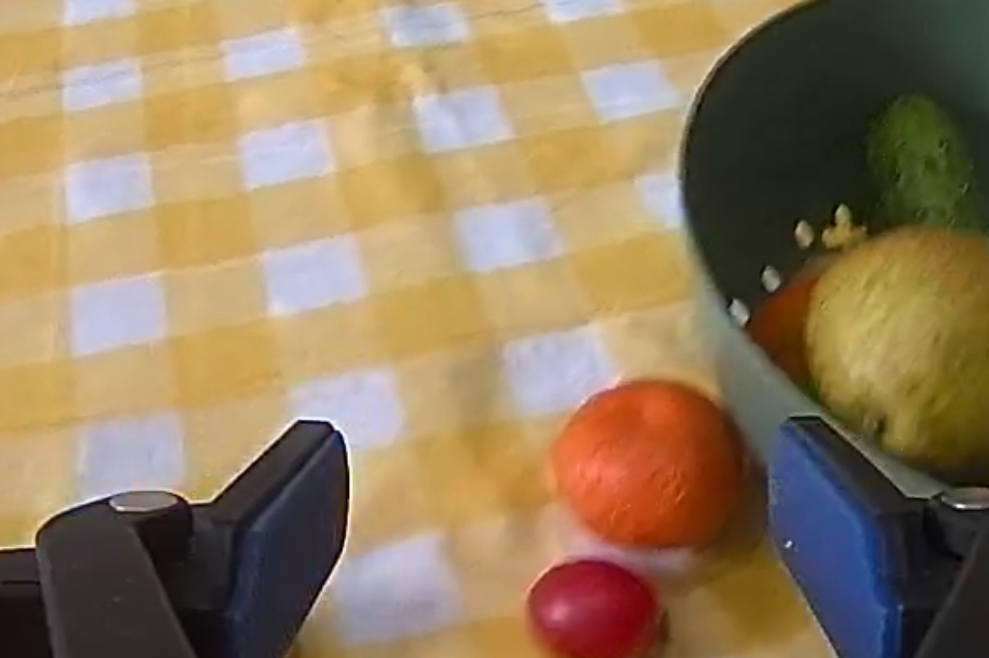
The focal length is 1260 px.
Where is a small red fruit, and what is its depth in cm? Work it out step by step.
Position in the image: (596, 614)
Edges: (525, 615), (665, 615)
Apparent span = 665 − 525 = 140 px
Real span ≈ 3.3 cm
Depth = focal length × real span ÷ apparent span = 1260 × 3.3 ÷ 140 = 29.7 cm
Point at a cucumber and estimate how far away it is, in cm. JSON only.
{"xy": [920, 157], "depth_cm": 35.6}
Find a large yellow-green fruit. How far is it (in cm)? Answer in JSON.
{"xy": [934, 343], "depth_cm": 24.6}
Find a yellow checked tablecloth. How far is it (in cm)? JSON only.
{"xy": [48, 171], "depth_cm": 40.9}
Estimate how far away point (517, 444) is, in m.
0.336
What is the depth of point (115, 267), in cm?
37.9
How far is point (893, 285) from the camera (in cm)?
25.6
